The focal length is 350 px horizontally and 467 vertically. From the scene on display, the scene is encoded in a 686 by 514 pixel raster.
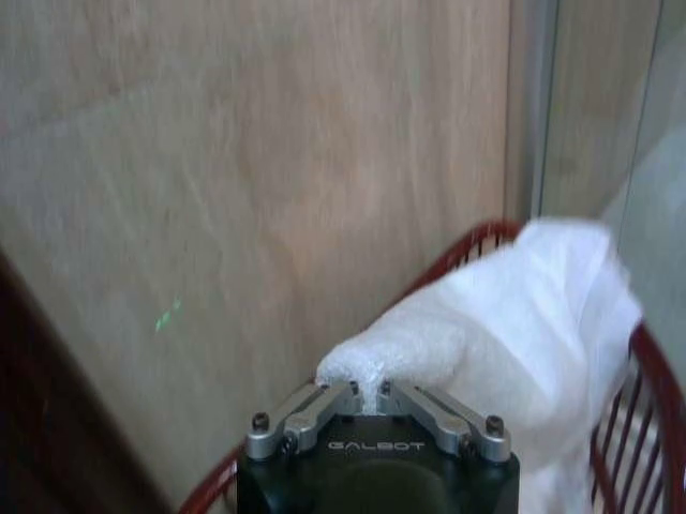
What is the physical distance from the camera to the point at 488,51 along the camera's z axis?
36.3 centimetres

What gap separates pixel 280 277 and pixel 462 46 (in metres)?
0.243

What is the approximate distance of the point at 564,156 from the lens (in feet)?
1.347

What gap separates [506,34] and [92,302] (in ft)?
1.367

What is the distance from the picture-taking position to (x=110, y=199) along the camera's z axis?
202 millimetres

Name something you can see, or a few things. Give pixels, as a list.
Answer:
- towel [503, 333]

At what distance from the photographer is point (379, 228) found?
13.35 inches

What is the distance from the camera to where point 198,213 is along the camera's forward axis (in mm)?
234

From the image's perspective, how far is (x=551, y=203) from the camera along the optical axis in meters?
0.440

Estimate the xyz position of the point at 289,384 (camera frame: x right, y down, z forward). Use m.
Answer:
(-0.055, 0.085, 0.321)

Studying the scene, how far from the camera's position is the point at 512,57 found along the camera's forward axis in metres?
0.392

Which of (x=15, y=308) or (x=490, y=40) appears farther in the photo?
(x=490, y=40)

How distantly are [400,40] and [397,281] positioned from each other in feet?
0.574

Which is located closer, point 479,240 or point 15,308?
point 15,308

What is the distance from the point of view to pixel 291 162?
0.867 ft

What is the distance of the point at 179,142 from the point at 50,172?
6.5cm

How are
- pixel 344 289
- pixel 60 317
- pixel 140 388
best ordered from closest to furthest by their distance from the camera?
pixel 60 317 < pixel 140 388 < pixel 344 289

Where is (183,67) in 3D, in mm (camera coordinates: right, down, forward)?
(-99, -87, 207)
